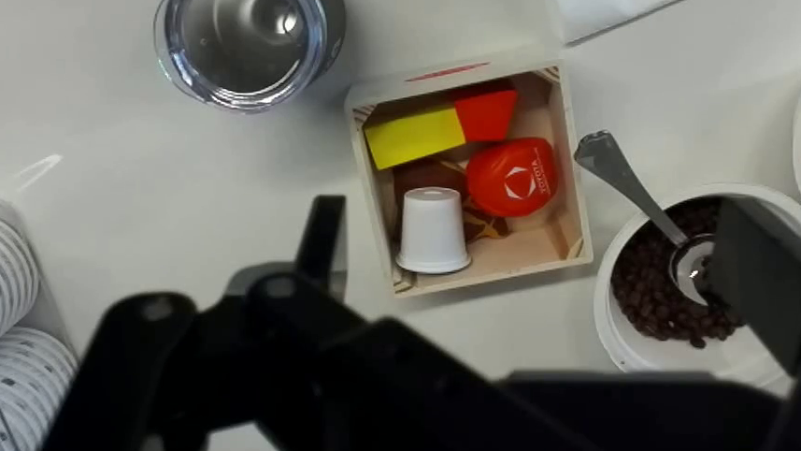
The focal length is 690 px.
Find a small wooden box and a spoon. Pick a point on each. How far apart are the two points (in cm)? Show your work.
Small wooden box: at (546, 245), depth ≈ 44.7 cm
Spoon: at (600, 156), depth ≈ 37.7 cm
Offset across the image ≈ 6.1 cm
Depth offset = 44.7 - 37.7 = 7.0 cm
Straight-line distance = sqrt(offset across the image^2 + depth offset^2) = sqrt(6.1^2 + 7.0^2) = 9.3 cm
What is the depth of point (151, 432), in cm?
8.4
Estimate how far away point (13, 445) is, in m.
0.435
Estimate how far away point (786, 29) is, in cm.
44.6
